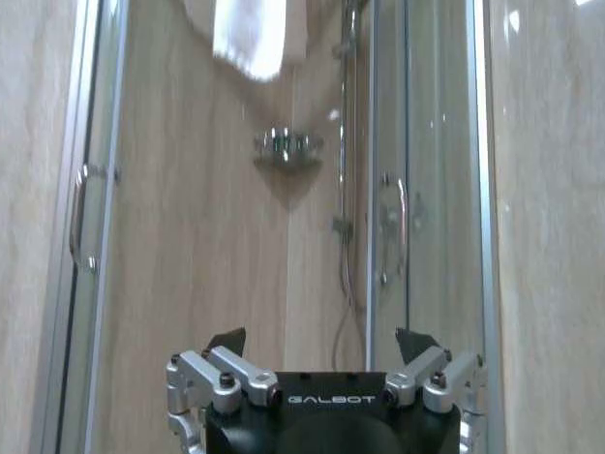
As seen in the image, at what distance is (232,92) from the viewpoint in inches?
53.78

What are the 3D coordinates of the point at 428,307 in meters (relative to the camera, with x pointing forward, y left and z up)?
(0.939, -0.378, -0.180)

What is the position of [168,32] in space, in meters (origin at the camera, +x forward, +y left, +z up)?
(1.206, 0.502, 0.550)

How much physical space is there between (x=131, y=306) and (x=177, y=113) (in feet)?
1.802

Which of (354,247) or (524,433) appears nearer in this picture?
(524,433)

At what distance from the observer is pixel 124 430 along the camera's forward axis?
3.345 ft

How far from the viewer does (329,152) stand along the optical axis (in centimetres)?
134.1

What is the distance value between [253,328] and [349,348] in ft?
1.401

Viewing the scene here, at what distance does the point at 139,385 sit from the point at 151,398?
0.177ft

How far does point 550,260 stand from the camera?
0.719 m

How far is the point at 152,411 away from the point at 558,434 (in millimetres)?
1152

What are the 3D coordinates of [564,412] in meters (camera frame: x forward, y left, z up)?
(0.682, -0.576, -0.306)

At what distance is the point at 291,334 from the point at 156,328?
557 millimetres

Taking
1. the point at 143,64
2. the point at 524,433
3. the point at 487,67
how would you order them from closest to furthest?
the point at 524,433 < the point at 487,67 < the point at 143,64

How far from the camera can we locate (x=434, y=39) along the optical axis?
0.979 meters

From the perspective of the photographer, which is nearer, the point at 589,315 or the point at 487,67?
the point at 589,315

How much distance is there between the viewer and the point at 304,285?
1.375 meters

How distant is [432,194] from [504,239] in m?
0.231

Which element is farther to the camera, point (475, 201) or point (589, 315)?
point (475, 201)

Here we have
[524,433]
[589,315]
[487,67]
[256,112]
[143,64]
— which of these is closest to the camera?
[589,315]

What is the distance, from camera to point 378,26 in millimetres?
1170

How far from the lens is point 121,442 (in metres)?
1.011

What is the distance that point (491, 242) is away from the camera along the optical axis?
0.787 m
